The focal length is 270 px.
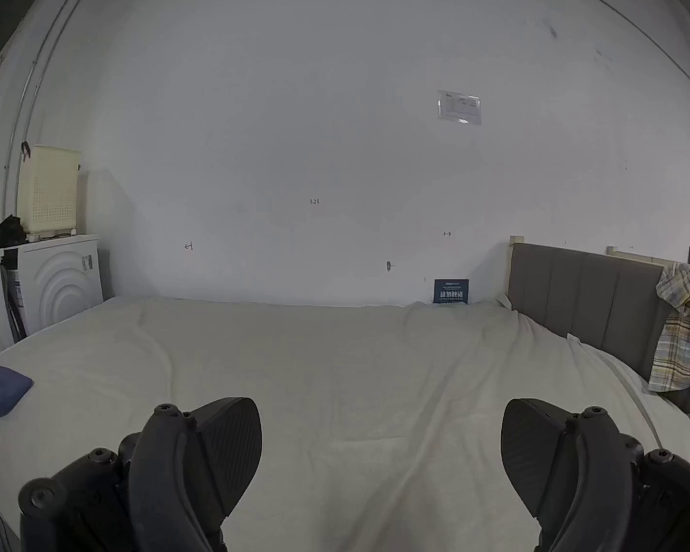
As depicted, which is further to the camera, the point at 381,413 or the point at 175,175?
the point at 175,175

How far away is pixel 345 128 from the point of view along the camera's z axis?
44.63 inches

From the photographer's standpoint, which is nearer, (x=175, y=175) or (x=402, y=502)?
(x=402, y=502)

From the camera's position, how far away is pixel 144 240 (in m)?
1.250

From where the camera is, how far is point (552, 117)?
1.061m

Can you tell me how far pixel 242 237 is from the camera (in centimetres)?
122.9

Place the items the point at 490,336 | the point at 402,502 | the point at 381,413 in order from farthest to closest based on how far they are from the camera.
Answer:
the point at 490,336, the point at 381,413, the point at 402,502

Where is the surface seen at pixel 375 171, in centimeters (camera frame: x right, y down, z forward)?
(12.8, -46.6, 116.5)

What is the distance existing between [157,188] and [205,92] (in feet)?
1.805

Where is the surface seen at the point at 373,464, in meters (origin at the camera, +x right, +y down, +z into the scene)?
(0.035, 0.288, 0.356)

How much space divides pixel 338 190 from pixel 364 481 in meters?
1.094

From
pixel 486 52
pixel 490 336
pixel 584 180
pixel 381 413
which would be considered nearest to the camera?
pixel 381 413

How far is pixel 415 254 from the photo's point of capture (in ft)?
4.004

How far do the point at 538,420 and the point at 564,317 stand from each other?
3.072 ft

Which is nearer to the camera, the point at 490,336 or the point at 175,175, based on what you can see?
the point at 490,336

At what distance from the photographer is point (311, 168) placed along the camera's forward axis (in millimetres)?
1170

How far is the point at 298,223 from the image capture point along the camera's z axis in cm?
121.2

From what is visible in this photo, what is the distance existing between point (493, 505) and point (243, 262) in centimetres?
126.2

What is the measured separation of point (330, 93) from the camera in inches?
43.49

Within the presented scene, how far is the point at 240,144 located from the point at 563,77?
1.893 metres

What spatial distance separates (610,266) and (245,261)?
1.402m

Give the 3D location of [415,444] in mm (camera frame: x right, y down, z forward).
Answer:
(108, 280, 389)

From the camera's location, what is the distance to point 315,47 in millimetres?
1055
